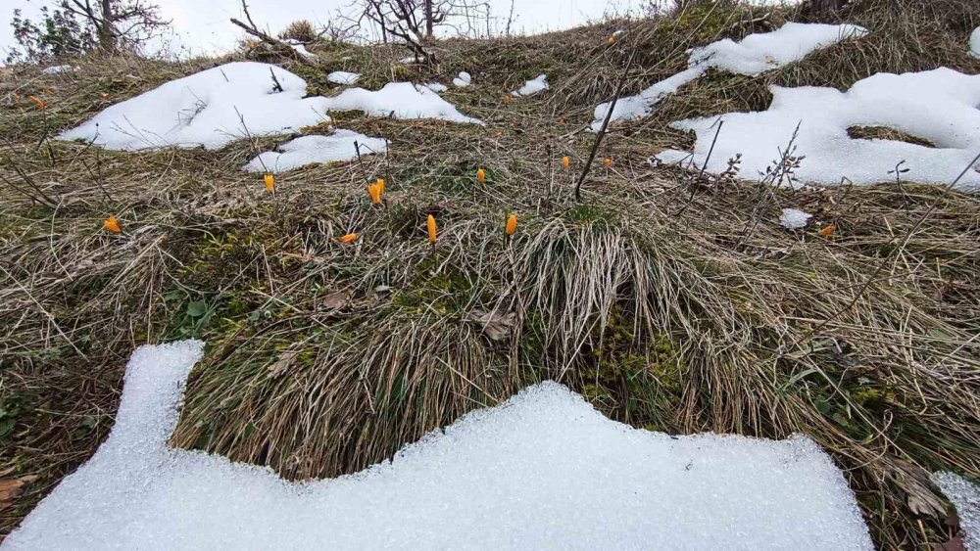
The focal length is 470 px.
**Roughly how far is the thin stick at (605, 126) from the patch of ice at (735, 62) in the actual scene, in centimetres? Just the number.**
147.8

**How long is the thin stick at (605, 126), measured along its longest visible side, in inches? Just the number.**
14.1

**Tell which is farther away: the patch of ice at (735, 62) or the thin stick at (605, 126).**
patch of ice

